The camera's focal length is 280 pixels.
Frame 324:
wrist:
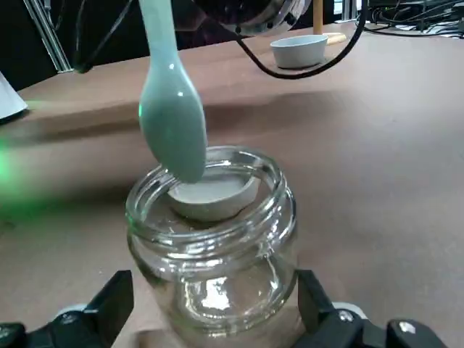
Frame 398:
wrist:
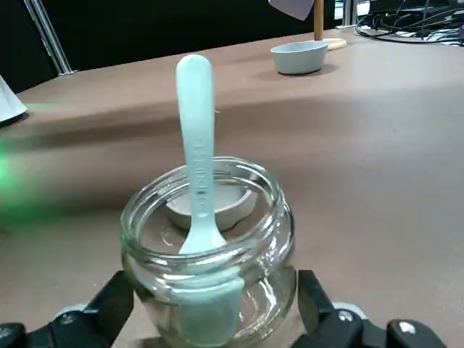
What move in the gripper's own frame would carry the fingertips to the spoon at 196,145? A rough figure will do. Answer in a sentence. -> The move that takes the tool tip to the spoon at 196,145, in its own frame, is 8 mm to the left, 71 mm up and 15 mm back.
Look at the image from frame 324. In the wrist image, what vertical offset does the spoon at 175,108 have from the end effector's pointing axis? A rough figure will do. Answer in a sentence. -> In the eye-in-hand camera, the up/down gap between the gripper's aim and the spoon at 175,108 is 90 mm up.
